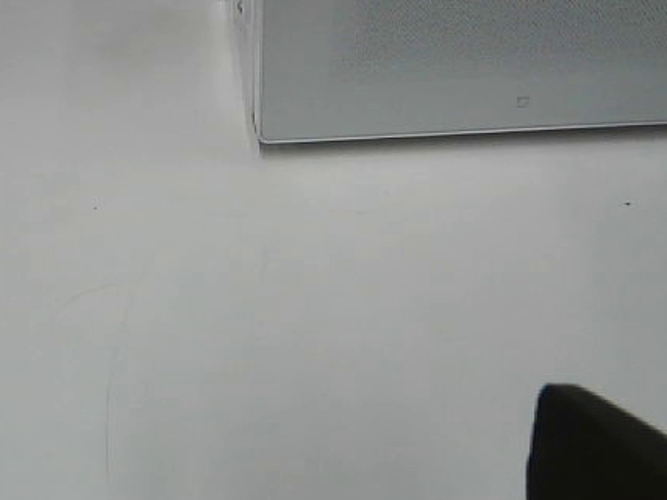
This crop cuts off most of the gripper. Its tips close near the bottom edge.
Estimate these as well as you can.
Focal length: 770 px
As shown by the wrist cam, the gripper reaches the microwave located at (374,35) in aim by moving up.
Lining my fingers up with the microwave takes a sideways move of 9.3 cm to the right.
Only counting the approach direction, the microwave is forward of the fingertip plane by 38.0 cm.
